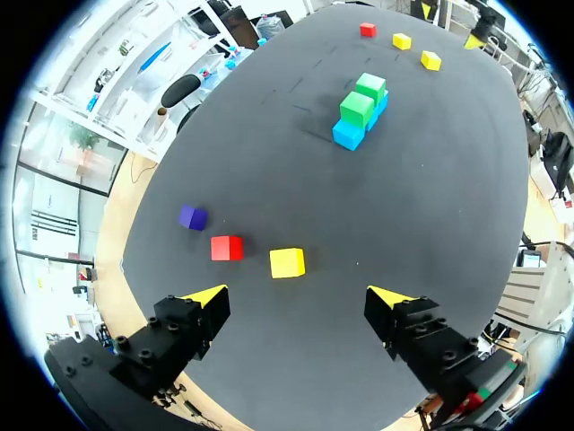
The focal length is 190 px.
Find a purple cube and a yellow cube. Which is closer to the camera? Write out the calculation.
Purple cube: pixel (191, 216), depth ≈ 24.2 cm
Yellow cube: pixel (287, 263), depth ≈ 19.3 cm
Depths: 19.3 < 24.2
Closer: yellow cube
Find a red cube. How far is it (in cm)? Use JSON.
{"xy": [225, 248], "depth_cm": 21.7}
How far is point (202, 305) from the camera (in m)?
0.075
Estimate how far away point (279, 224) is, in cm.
23.5
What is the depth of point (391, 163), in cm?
20.8
